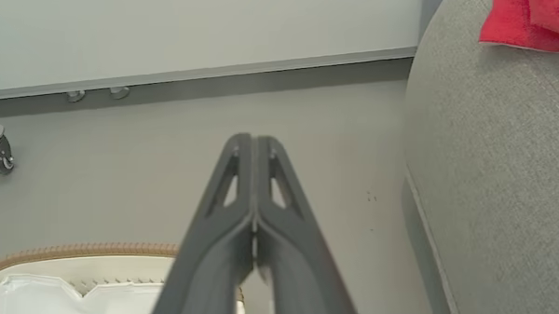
Between the point at (532, 228) and the point at (477, 89), which is further from where the shot was taken?
(a) the point at (532, 228)
(b) the point at (477, 89)
-> b
Is the gap between the camera and the point at (91, 307) smaller than 30 cm?
(a) Yes
(b) No
-> b
When you look at this picture and think about how far things are from the camera, which would you say is nearer, the point at (389, 229) or the point at (531, 104)?
(a) the point at (531, 104)
(b) the point at (389, 229)
-> a
From the point at (532, 228), how far is the point at (91, 307)?
(a) 42.3 cm
(b) 23.6 cm
-> a
In this picture, how far from the camera is the point at (35, 61)?
(a) 42.7 cm
(b) 24.0 cm
(c) 76.0 cm
-> c
Camera-to-point at (393, 123) range?
(a) 53.0 cm
(b) 75.7 cm
-> b
